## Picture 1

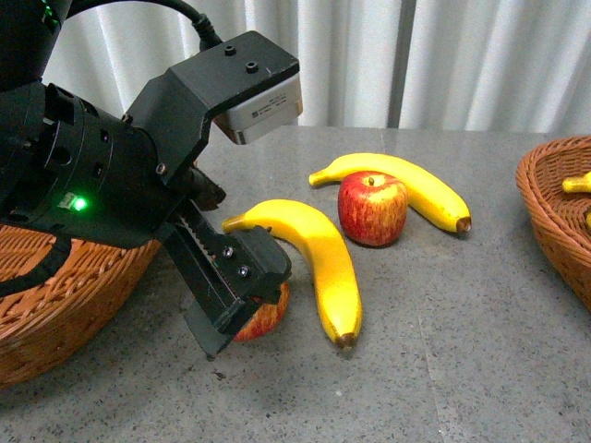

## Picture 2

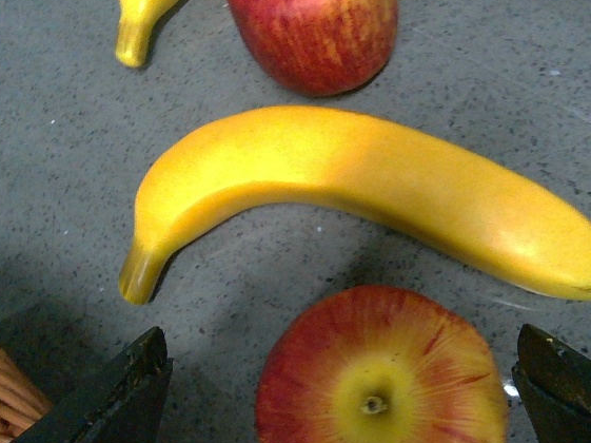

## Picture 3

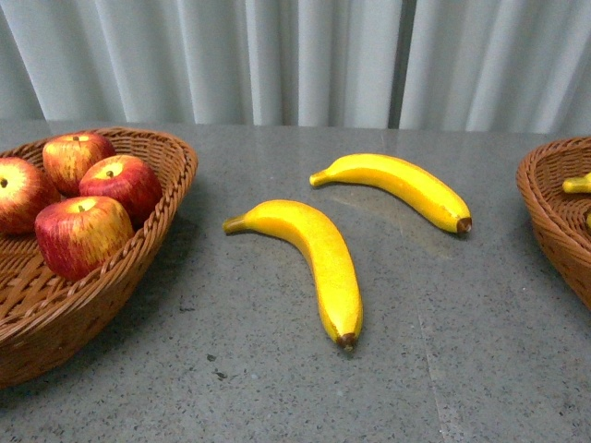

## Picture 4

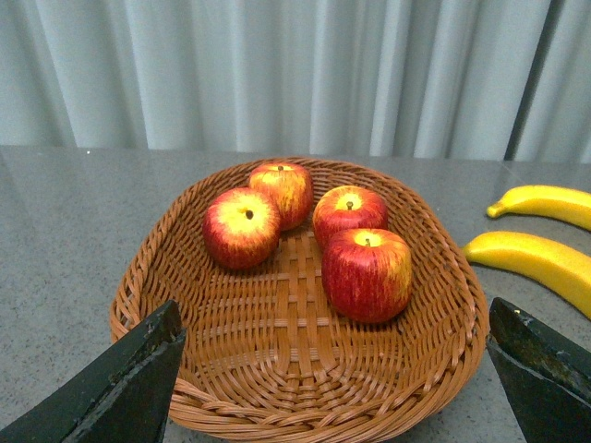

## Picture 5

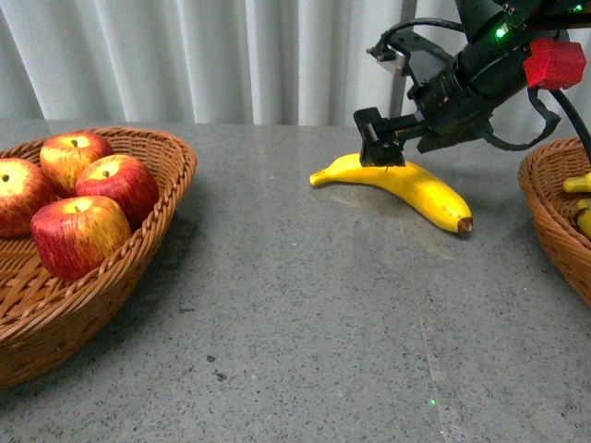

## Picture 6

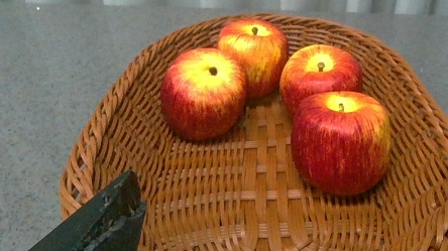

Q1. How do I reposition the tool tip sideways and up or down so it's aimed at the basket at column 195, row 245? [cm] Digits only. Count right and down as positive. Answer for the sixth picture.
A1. (-5.1, +13.4)

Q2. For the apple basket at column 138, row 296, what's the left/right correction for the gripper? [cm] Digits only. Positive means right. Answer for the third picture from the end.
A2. -10.6

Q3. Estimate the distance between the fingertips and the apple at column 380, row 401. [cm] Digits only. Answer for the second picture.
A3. 2.2

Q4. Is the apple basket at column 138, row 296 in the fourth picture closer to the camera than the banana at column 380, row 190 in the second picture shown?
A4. No

